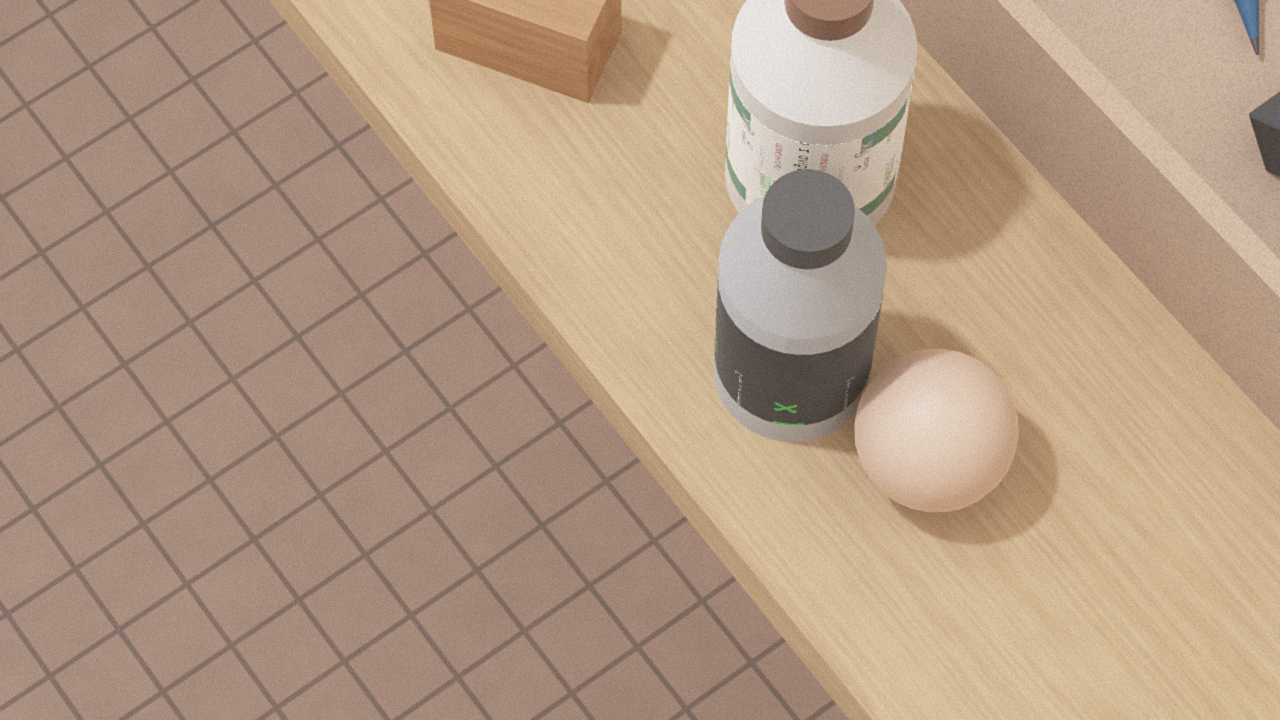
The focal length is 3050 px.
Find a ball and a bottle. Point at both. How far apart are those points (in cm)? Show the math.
Ball: at (936, 430), depth ≈ 102.9 cm
Bottle: at (798, 308), depth ≈ 100.1 cm
Gap in the image plane ≈ 6.3 cm
Depth gap = 102.9 - 100.1 = 2.8 cm
Straight-line distance = √(gap in the image plane² + depth gap²) = √(6.3² + 2.8²) = 6.9 cm
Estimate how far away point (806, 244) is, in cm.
97.9
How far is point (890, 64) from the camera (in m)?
1.033
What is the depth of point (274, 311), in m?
2.071
